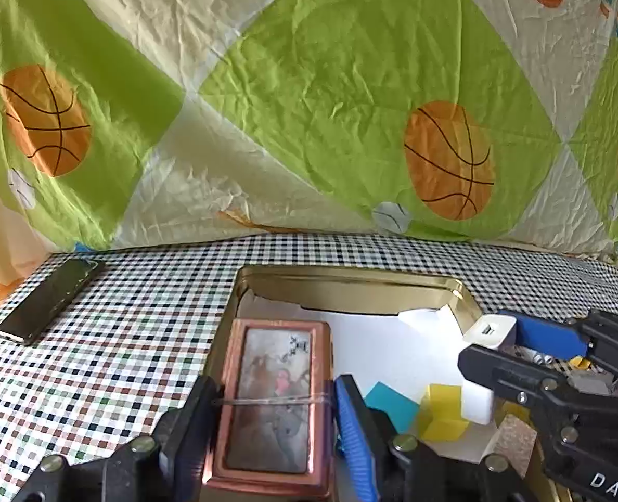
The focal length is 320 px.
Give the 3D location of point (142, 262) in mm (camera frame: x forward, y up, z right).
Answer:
(359, -9, -206)

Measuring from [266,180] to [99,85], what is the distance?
0.241 m

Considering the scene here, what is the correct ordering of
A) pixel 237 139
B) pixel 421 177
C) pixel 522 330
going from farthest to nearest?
1. pixel 421 177
2. pixel 237 139
3. pixel 522 330

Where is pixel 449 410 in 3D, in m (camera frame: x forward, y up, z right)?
(0.163, -0.092, 0.089)

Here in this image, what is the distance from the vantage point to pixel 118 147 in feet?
1.039

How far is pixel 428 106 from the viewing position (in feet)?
1.118

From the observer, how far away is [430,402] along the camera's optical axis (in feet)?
0.548

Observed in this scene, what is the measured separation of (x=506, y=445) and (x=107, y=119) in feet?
1.501

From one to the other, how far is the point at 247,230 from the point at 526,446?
382 mm

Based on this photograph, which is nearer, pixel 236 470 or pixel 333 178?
pixel 236 470

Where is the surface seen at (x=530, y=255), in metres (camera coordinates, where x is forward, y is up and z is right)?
(0.467, 0.011, 0.396)

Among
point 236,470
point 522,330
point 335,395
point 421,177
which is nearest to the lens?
point 236,470

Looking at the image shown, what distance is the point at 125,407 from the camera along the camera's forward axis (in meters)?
0.175

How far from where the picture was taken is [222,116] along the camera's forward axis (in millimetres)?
333

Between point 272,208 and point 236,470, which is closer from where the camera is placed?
point 236,470

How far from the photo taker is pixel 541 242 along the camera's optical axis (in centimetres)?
46.8

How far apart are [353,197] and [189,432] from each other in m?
0.362

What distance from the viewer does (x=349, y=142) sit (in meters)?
0.355

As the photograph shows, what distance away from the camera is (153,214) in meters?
0.365

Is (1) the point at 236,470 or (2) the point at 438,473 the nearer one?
(2) the point at 438,473

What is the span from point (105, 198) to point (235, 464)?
36.3cm

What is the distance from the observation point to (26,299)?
10.25 inches

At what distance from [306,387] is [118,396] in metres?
0.164
